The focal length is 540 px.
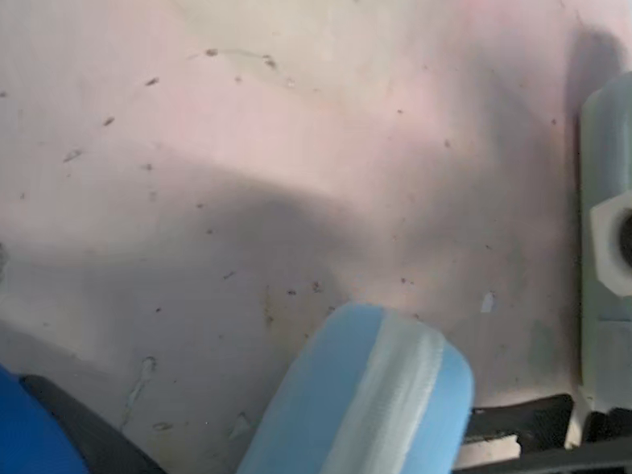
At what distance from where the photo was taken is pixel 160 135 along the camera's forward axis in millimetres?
161

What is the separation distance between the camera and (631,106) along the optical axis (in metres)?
0.29

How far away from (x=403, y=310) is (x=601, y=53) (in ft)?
0.71

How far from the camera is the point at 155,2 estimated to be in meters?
0.16

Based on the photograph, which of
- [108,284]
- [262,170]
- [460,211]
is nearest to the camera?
[108,284]

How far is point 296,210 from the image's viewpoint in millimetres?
190

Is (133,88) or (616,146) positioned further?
(616,146)

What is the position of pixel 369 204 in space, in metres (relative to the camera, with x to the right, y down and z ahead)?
(0.020, -0.009, 0.213)

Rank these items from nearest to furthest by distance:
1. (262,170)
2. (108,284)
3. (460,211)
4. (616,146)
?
(108,284)
(262,170)
(460,211)
(616,146)

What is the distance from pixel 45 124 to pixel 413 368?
0.351 feet

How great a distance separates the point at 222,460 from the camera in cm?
16.6

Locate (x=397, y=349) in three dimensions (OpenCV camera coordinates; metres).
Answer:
(0.020, 0.026, 0.128)

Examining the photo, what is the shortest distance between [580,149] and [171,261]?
25.1 cm

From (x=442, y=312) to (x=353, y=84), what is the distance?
9.7 centimetres

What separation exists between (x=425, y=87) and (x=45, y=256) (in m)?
0.16

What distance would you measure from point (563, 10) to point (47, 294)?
11.45 inches

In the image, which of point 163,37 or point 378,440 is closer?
point 378,440

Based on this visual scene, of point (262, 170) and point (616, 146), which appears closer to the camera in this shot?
point (262, 170)

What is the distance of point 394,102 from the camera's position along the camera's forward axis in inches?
8.81

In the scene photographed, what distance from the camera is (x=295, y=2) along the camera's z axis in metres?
0.20

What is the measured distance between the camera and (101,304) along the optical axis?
0.15 metres

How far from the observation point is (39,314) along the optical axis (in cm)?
13.7

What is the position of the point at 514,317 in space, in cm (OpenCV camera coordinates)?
(10.3, 4.1, 27.7)
